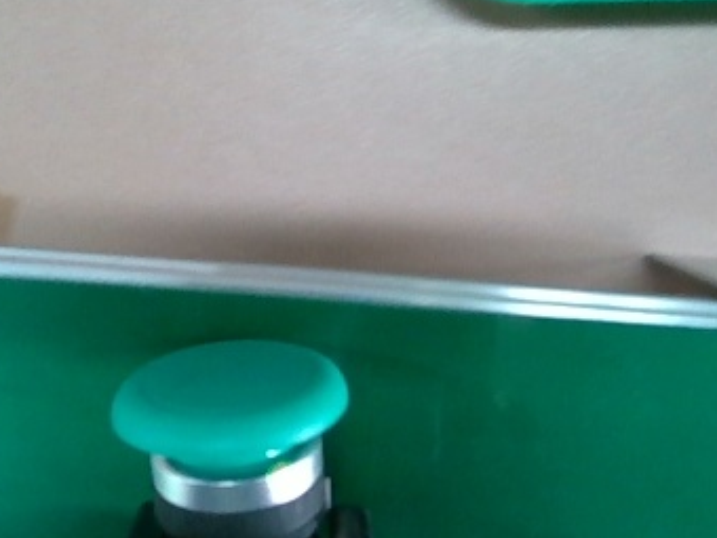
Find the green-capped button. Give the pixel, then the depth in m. x=233, y=406, 0.132m
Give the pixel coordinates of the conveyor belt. No conveyor belt in view, so I can't say.
